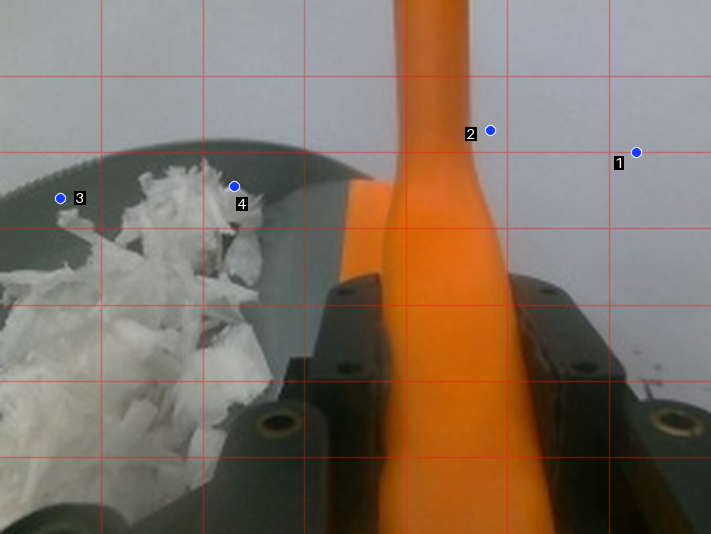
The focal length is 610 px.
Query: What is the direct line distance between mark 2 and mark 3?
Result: 162 millimetres
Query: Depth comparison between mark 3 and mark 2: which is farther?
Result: mark 2
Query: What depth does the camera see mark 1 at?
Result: 227 millimetres
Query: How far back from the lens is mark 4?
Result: 223 millimetres
